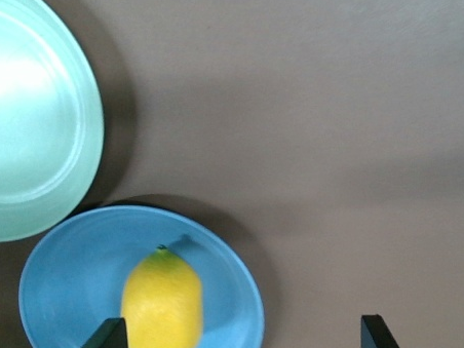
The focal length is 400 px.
### In this image, is the lemon at 161,308 less than 10 inches from the tips of the fingers?
(a) Yes
(b) No
(a) Yes

### Along the tool's pointing axis, how far past the tip is the blue plate at 64,278?
(a) 6 inches
(b) 22 inches
(c) 12 inches
(d) 42 inches
(a) 6 inches

### State the lateral offset of the blue plate at 64,278 with respect to the gripper tips.
(a) 6 inches right
(b) 6 inches left
(b) 6 inches left

